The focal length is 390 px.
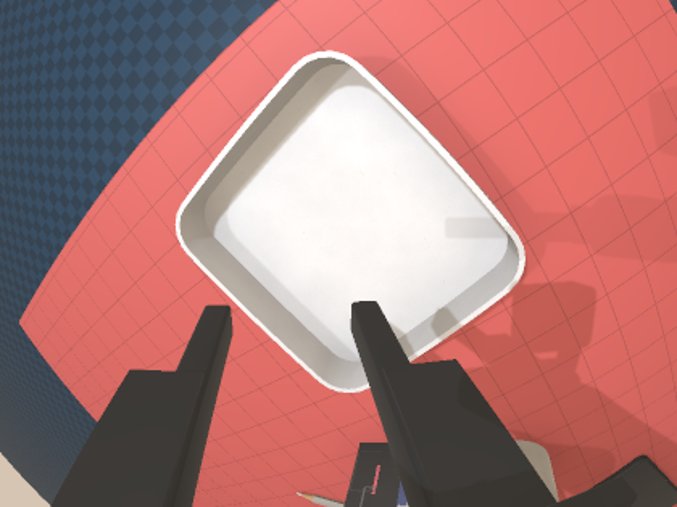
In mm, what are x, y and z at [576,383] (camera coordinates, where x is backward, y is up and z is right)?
(-253, -101, 185)

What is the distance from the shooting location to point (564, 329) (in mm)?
240

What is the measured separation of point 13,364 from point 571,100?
8.454ft

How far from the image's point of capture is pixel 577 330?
0.781ft

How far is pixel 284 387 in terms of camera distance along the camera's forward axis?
0.31m

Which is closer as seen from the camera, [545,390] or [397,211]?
[397,211]

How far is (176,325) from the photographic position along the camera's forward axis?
0.31m

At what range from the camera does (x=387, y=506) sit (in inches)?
9.56

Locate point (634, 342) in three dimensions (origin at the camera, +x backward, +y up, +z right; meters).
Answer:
(-0.231, -0.068, 0.224)

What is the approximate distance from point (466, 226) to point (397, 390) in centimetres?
16.6

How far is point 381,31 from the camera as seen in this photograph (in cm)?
19.8

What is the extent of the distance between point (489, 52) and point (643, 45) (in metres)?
0.11

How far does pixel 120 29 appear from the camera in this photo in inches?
33.68

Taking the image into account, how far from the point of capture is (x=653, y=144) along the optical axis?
0.604 feet

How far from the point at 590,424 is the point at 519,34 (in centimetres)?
30.2

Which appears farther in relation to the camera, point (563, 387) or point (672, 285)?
point (563, 387)
